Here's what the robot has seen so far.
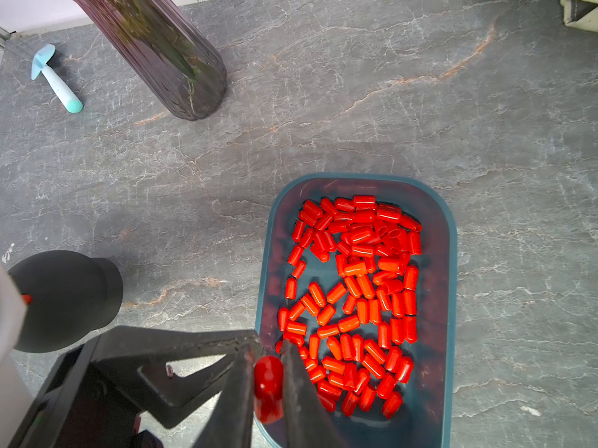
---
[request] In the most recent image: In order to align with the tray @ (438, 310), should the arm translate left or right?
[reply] Right
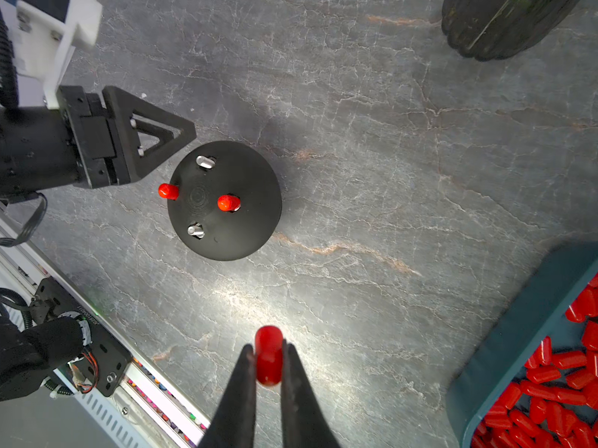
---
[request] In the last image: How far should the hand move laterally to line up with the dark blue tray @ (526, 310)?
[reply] Right by 0.236 meters
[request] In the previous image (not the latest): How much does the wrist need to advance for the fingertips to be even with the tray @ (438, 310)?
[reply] 0.103 meters
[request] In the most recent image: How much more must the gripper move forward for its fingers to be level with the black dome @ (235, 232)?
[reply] 0.134 meters
